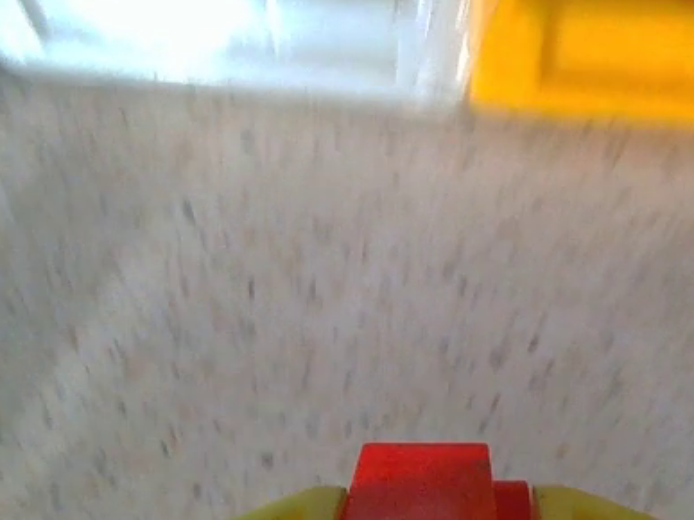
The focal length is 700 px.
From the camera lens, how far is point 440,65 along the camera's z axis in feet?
0.496

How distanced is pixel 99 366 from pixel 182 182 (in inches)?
2.34

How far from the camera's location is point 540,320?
182 millimetres

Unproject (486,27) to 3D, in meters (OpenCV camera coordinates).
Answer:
(0.028, -0.047, 0.141)

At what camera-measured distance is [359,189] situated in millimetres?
196

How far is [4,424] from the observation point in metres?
0.221

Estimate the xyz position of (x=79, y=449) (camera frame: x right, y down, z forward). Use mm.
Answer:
(-78, 56, 215)

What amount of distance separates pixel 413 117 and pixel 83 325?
0.114m

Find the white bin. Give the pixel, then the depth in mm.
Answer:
(196, 8), 163 mm

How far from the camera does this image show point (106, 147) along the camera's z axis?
0.708ft

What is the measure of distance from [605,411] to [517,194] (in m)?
0.062

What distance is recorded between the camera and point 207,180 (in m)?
0.208

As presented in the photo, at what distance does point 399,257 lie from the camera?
0.632ft

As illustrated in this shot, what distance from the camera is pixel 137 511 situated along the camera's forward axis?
0.688 feet

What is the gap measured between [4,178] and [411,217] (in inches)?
4.94

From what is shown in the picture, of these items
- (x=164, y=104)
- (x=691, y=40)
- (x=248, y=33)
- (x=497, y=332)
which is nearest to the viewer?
(x=691, y=40)

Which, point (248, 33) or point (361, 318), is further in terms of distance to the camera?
point (361, 318)

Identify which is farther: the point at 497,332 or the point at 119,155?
the point at 119,155
